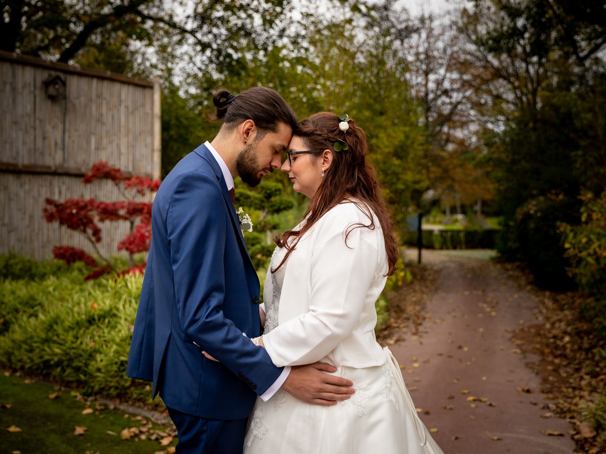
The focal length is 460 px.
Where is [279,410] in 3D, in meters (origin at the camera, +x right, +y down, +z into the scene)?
(-0.09, 0.76, 1.92)

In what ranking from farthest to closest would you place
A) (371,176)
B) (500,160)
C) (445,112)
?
(445,112)
(500,160)
(371,176)

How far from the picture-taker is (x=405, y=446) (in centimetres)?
200

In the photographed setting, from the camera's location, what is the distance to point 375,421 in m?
1.91

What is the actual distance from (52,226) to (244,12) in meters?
6.02

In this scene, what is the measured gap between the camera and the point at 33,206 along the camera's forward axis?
25.9ft

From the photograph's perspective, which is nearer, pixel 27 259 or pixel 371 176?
pixel 371 176

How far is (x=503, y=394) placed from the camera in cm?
515

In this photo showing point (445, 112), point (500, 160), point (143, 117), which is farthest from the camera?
point (445, 112)

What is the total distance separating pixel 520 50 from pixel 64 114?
15.0m

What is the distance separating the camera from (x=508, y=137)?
14426 mm

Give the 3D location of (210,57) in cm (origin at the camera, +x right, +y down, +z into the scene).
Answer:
(-216, -399, 1092)

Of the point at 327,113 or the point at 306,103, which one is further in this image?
the point at 306,103

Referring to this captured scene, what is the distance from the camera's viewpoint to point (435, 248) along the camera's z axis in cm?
2238

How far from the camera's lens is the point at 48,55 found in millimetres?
12545

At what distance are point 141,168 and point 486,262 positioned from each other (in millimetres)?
12263

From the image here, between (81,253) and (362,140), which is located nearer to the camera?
(362,140)

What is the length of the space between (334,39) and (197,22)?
3.82 meters

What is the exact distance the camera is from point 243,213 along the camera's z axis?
271 cm

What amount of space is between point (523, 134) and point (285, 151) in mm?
12973

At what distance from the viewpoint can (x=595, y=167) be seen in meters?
7.98

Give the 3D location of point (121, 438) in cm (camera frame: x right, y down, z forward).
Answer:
(-151, 176, 389)

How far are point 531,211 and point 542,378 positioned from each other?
6.34 metres
